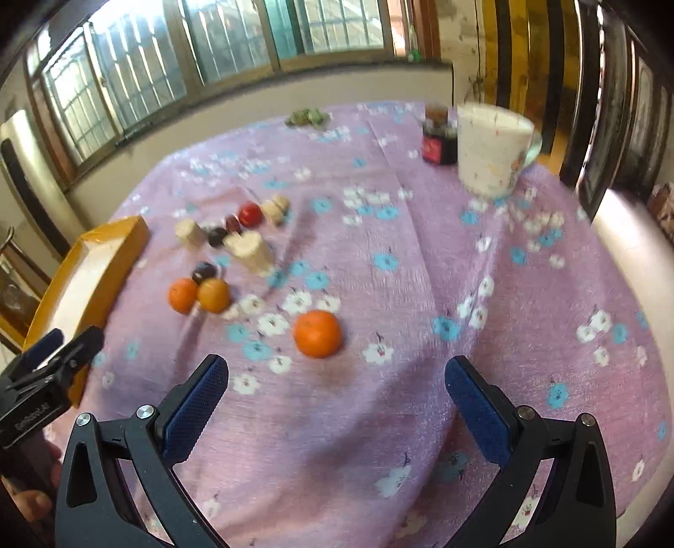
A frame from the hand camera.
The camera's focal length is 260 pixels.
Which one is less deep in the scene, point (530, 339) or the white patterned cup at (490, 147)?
point (530, 339)
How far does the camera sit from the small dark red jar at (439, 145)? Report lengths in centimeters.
approximately 30.8cm
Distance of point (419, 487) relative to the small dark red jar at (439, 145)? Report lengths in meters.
approximately 0.383m
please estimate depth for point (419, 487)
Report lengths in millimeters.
approximately 112mm
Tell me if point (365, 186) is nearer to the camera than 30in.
yes
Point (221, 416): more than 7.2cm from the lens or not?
yes
